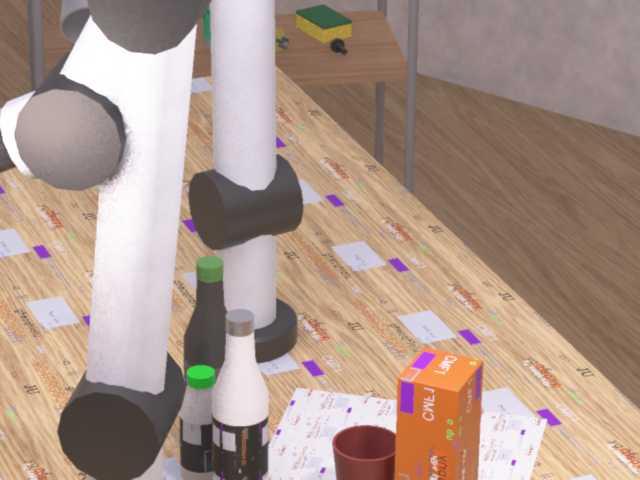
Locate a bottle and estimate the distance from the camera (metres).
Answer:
(197, 425), 2.662 metres

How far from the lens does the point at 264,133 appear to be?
9.309 feet

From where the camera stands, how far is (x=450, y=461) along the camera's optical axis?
2508 mm

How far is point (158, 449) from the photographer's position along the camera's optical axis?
2.49 meters

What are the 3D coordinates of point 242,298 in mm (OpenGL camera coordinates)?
(-92, -70, -2922)

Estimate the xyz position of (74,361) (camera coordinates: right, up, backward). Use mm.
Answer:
(-294, -145, -2939)

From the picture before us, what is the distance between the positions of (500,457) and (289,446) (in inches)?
9.36

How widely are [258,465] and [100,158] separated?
1.455 feet

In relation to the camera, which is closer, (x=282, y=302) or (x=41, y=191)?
(x=282, y=302)

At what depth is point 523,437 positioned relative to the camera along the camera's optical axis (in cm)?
279.2

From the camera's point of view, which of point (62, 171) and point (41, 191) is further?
point (41, 191)

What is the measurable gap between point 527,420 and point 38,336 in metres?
0.61

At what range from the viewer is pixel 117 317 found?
2.44 m

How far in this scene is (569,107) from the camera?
522.1 cm

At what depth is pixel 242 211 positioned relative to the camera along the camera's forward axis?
2.85m

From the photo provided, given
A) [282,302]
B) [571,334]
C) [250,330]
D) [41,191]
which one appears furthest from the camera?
[571,334]

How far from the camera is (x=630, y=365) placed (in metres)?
4.27

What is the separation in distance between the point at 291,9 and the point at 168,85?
3291mm
